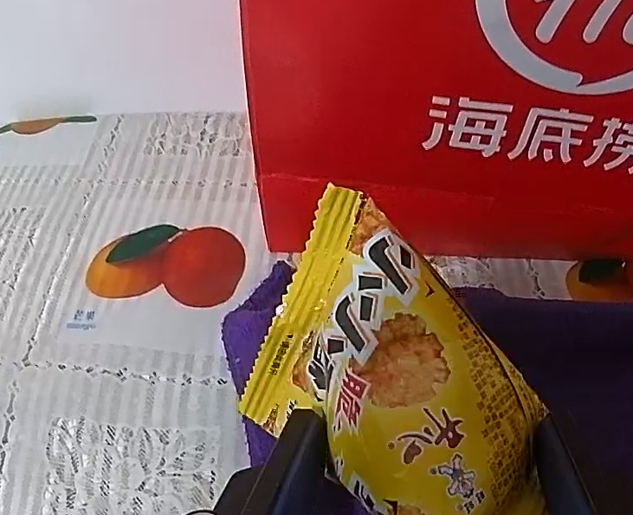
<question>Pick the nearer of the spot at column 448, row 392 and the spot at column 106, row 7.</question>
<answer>the spot at column 448, row 392</answer>
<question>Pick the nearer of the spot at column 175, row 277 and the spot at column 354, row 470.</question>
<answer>the spot at column 354, row 470</answer>
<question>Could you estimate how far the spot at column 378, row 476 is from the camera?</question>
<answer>9.3 cm</answer>
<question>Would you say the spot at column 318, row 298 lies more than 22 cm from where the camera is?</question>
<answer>no</answer>
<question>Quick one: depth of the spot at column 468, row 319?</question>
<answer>10.5 cm</answer>
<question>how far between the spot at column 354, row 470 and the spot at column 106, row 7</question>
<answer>28.8 cm</answer>
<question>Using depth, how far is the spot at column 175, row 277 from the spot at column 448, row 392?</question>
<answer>18.5 cm</answer>
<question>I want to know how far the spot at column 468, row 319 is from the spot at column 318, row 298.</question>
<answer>3.2 cm</answer>
